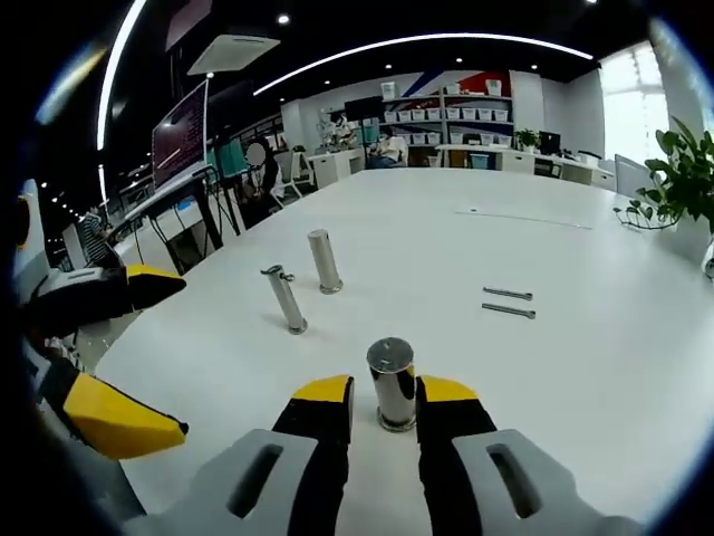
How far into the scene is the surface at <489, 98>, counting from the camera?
~346.5 cm

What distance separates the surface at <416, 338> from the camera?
~17.7 cm

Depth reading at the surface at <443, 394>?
~7.6 cm

